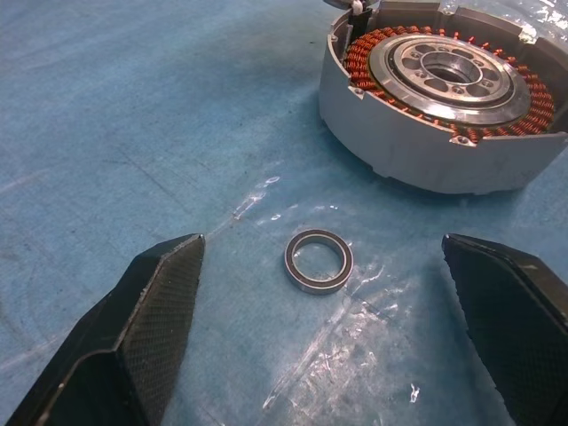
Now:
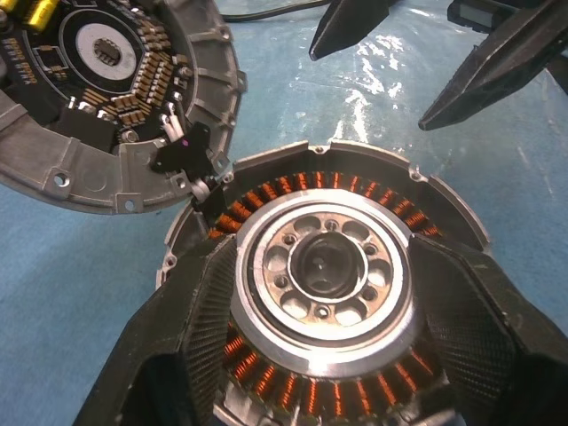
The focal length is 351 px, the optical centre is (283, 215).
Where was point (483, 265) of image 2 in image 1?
on the gripper
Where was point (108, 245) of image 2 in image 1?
[267, 53]
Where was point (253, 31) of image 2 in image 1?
out of view
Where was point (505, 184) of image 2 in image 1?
out of view
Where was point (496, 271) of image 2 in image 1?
on the gripper
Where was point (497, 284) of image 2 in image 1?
on the gripper
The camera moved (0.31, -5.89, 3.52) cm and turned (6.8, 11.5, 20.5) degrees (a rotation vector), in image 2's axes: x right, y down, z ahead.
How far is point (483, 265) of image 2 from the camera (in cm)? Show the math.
In image 1: it moves with the camera, so can't triangulate
Depth by eye ≈ 7.7 cm
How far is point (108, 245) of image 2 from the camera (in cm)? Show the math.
In image 1: (267, 53)
Lens distortion: small
With the camera's turn undone = (267, 53) rotated by (-6.8, -11.5, -20.5) degrees = (149, 123)
Shift in y = 123 - 245 = -122 px
Pixels from centre = 123 - 215 = -92 px
Depth = (focal length * move down - pixels from centre * move ahead) / shift = (351 * (-5.89) - (-92) * 3.52) / (-122) = (-2067.39 - (-323.84)) / (-122) = -1743.55 / (-122) = 14.3 cm
